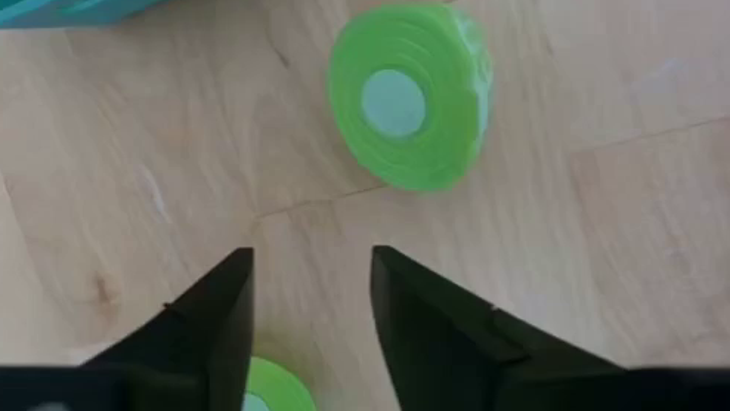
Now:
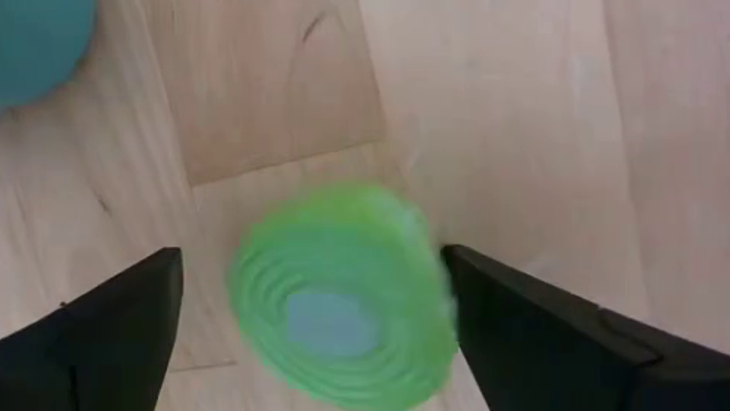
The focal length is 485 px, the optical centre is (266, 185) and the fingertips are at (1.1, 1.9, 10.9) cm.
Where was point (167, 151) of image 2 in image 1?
[336, 7]
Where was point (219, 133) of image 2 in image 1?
out of view
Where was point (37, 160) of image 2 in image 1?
[226, 28]
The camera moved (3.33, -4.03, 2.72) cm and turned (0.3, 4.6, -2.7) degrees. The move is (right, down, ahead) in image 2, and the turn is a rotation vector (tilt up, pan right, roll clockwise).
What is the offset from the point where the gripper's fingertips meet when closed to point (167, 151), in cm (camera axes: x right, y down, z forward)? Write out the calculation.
Match in image 1: (336, 7)
Lens distortion: small
With the camera's turn undone = (336, 7) rotated by (-0.3, -4.6, 2.7) degrees = (305, 14)
Parallax in x = 305 − 167 = 138 px
Pixels from centre = 305 − 266 = 39 px
Depth = (focal length × move right − pixels from centre × move ahead) / parallax = (485 × 3.33 − 39 × 2.72) / 138 = (1615.05 − 106.08) / 138 = 1508.97 / 138 = 10.9 cm
Right of the camera = (x − centre x) × depth / focal length = (167 − 266) × 10.9 / 485 = -2.2 cm
Down from the camera = (y − centre y) × depth / focal length = (151 − 185) × 10.9 / 485 = -0.8 cm
From the fingertips = (right, down, depth) − fingertips = (-2.2, -0.8, 10.9) − (1.1, 1.9, 10.9) = (-3.3, -2.7, 0.0) cm
If I closed now, would that point be between the fingertips? no
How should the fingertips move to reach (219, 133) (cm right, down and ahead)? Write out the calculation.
Match in image 1: out of view, so can't triangulate
Depth ≈ 10.6 cm
Right of the camera = (x − centre x) × depth / focal length = (219 − 266) × 10.6 / 485 = -1.0 cm
Down from the camera = (y − centre y) × depth / focal length = (133 − 185) × 10.6 / 485 = -1.1 cm
From the fingertips = (right, down, depth) − fingertips = (-1.0, -1.1, 10.6) − (1.1, 1.9, 10.9) = (-2.1, -3.0, -0.3) cm
If I closed now, would that point be between the fingertips? no
